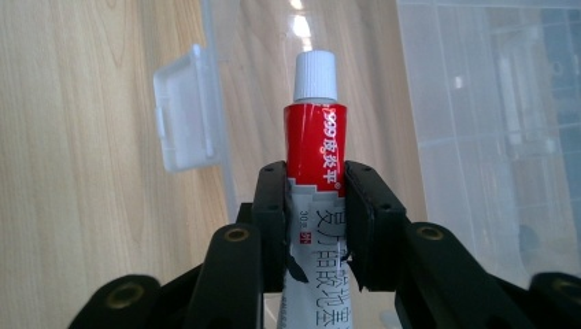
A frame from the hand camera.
A grasp on the white cap at pixel column 315, row 78 requires a jaw opening of about 0.012 m.
The estimated distance from the white cap at pixel column 315, row 78 to the red-and-white ointment tube at pixel column 315, row 305 is 0.068 m.
